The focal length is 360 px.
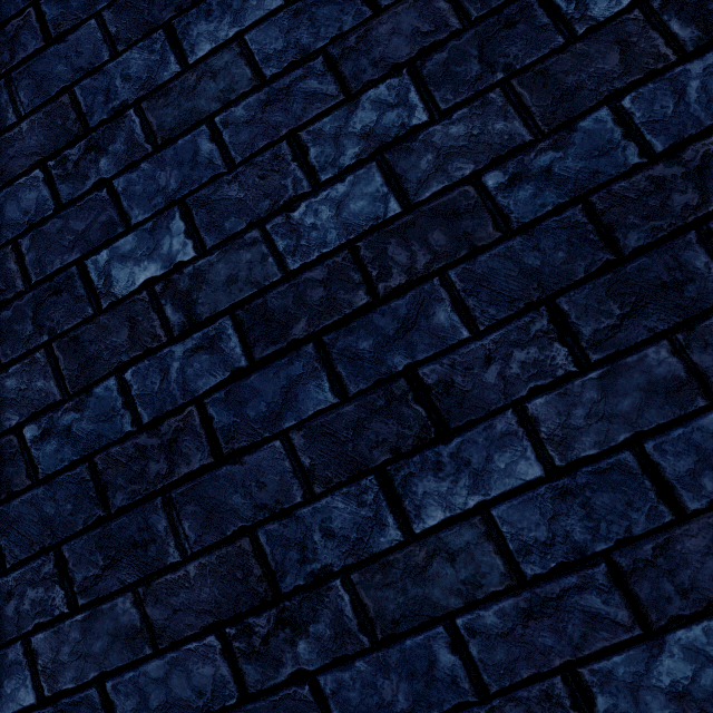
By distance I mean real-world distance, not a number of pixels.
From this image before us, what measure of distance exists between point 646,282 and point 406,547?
85 cm

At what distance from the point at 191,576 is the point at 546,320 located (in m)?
1.13

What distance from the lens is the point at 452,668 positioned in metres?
0.83

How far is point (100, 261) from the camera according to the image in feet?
3.56

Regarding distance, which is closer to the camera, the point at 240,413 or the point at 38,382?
the point at 240,413

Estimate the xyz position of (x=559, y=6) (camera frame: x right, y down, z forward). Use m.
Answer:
(0.53, -0.91, 0.93)

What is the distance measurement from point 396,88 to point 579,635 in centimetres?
143

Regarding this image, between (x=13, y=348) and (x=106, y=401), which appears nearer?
(x=106, y=401)

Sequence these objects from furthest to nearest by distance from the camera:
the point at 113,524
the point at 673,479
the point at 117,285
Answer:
the point at 117,285 > the point at 113,524 > the point at 673,479

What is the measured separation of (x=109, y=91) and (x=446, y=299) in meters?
1.25

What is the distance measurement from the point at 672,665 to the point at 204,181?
165 cm

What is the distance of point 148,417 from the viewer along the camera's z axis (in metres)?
1.01

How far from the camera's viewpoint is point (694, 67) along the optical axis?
2.83 ft

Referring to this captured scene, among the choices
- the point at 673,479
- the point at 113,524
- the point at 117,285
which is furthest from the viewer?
the point at 117,285

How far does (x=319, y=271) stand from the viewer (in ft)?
3.18

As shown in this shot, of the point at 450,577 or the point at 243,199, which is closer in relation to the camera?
the point at 450,577

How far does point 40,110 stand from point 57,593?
1499mm

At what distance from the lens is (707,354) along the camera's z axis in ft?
2.64

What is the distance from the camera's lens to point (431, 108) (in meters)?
0.96

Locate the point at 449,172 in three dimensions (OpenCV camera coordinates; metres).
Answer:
(0.24, -0.48, 0.94)

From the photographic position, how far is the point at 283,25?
3.46 ft

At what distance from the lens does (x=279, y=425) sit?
0.95 metres

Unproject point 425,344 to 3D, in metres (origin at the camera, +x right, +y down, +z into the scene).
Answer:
(0.17, -0.03, 0.91)
